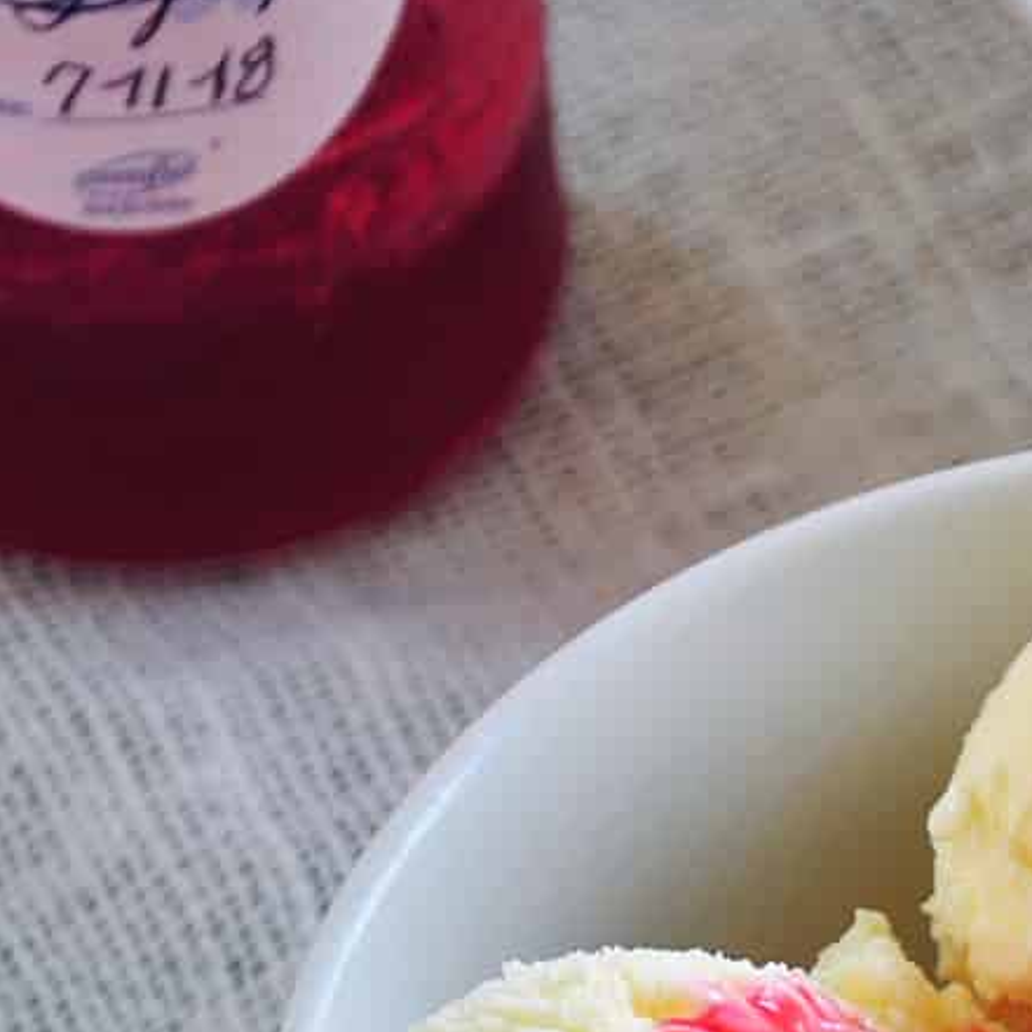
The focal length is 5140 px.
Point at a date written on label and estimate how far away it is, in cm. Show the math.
Position in the image: (160, 85)
Edges: (52, 94), (277, 71)
Size in pixels = sqrt((277 - 52)**2 + (94 - 71)**2) = 226 px
Actual size ~ 1.9 cm
Distance from the camera = focal length * actual size / size in pixels = 5140 * 1.9 / 226 = 43.2 cm
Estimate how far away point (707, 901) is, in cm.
39.7
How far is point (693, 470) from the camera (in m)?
0.483
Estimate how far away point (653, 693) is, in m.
0.386
